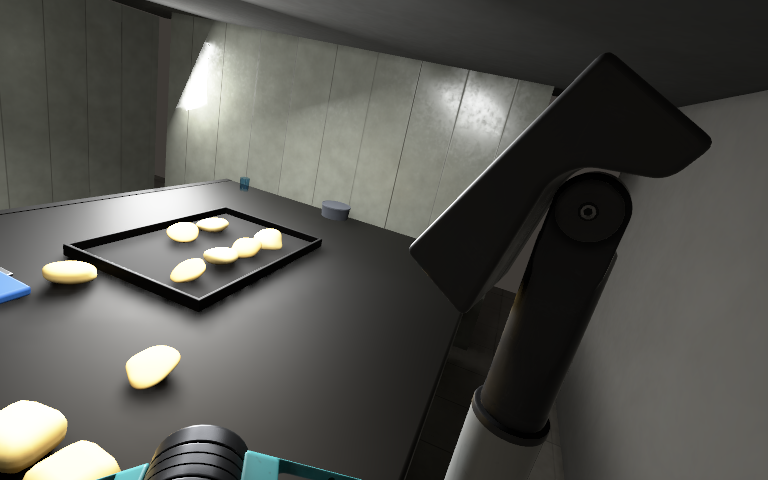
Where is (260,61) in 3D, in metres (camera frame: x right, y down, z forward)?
(-0.949, -1.372, 3.055)

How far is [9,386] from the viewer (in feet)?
3.224

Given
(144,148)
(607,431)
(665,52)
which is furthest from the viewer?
(144,148)

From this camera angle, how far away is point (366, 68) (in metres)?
2.805

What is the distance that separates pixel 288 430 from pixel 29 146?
3.596 metres

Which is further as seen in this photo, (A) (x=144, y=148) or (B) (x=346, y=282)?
(A) (x=144, y=148)

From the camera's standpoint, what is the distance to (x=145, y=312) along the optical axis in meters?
1.377

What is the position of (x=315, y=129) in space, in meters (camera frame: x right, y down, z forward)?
(-0.524, -0.845, 3.041)

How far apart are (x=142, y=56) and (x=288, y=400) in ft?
13.371

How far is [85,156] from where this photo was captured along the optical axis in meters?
3.627

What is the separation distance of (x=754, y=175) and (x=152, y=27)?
4679mm

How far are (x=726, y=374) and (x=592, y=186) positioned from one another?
52.38 inches

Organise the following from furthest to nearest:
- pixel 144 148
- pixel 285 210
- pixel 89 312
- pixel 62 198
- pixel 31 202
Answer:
1. pixel 144 148
2. pixel 62 198
3. pixel 31 202
4. pixel 285 210
5. pixel 89 312

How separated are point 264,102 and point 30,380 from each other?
2559mm

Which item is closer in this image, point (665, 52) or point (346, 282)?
point (665, 52)

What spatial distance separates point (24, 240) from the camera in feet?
5.433

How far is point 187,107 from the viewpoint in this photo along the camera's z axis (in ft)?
11.069

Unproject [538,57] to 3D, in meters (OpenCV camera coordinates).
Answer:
(0.663, -0.783, 1.705)

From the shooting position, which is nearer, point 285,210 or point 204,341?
point 204,341

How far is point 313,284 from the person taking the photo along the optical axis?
184.5 cm

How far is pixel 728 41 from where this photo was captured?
0.992 metres

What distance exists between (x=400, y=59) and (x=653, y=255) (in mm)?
1938

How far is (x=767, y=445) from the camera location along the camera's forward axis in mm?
916
